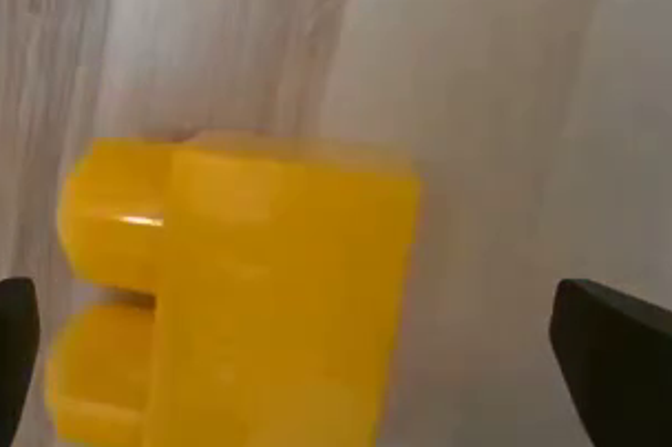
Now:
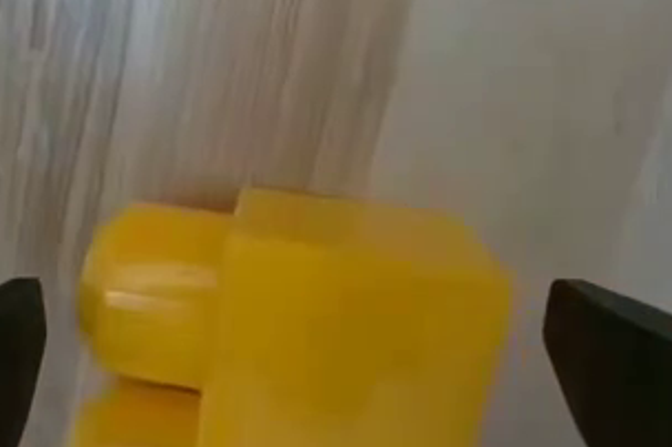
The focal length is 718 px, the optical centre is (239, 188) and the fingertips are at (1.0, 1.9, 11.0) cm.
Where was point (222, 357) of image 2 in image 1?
[174, 265]
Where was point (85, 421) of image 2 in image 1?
[68, 335]
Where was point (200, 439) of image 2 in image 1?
[156, 337]
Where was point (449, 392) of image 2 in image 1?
[369, 290]
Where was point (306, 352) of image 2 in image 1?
[243, 257]
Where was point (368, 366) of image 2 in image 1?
[297, 267]
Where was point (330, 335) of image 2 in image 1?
[263, 240]
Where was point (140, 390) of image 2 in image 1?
[106, 306]
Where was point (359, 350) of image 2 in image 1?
[288, 253]
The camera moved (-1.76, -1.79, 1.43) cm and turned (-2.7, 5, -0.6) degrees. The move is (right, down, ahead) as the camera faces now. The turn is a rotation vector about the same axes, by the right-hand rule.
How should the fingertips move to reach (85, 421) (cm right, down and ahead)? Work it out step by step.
In image 1: (68, 335)
Lens distortion: small
Without the rotation = (68, 335) rotated by (2.7, -5, 0.6) degrees = (1, 301)
Disparity in y = 301 - 421 = -120 px
Pixels from centre = 301 - 188 = 113 px
Depth = (focal length · move down - pixels from centre · move ahead) / disparity = (718 · (-1.79) - 113 · 1.43) / (-120) = (-1285.22 - 161.59) / (-120) = -1446.81 / (-120) = 12.1 cm
Right of the camera = (x - centre x) · depth / focal length = (85 - 239) · 12.1 / 718 = -2.6 cm
Down from the camera = (y - centre y) · depth / focal length = (421 - 188) · 12.1 / 718 = 3.9 cm
Offset = (right, down, depth) - fingertips = (-2.6, 3.9, 12.1) - (1.0, 1.9, 11.0) = (-3.6, 2.0, 1.1) cm
Between the fingers? no
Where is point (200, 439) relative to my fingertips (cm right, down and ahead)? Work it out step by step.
In image 1: (156, 337)
Lens distortion: small
Without the rotation = (156, 337) rotated by (2.7, -5, 0.6) degrees = (91, 303)
Disparity in y = 303 - 439 = -136 px
Pixels from centre = 303 - 188 = 115 px
Depth = (focal length · move down - pixels from centre · move ahead) / disparity = (718 · (-1.79) - 115 · 1.43) / (-136) = (-1285.22 - 164.45) / (-136) = -1449.67 / (-136) = 10.7 cm
Right of the camera = (x - centre x) · depth / focal length = (200 - 239) · 10.7 / 718 = -0.6 cm
Down from the camera = (y - centre y) · depth / focal length = (439 - 188) · 10.7 / 718 = 3.7 cm
Offset = (right, down, depth) - fingertips = (-0.6, 3.7, 10.7) - (1.0, 1.9, 11.0) = (-1.6, 1.8, -0.3) cm
Between the fingers? maybe
